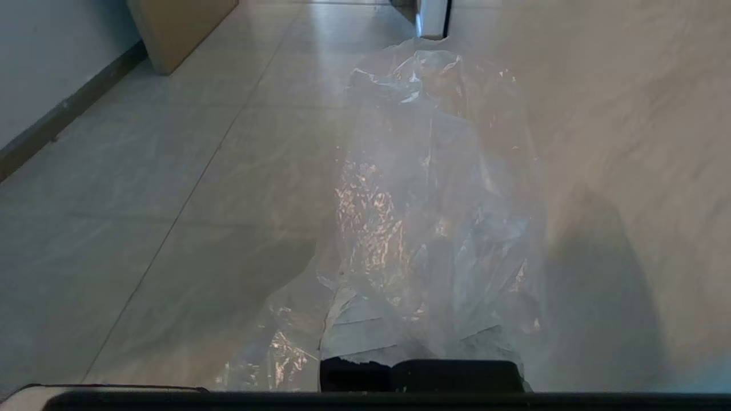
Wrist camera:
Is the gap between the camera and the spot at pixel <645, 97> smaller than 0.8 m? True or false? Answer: False.
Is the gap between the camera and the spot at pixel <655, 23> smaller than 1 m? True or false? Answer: False.
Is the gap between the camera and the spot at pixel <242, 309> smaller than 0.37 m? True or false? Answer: False.
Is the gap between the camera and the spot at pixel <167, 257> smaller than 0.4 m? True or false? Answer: False.
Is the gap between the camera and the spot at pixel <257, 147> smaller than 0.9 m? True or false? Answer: False.
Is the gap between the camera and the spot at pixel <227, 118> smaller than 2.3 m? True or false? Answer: True.
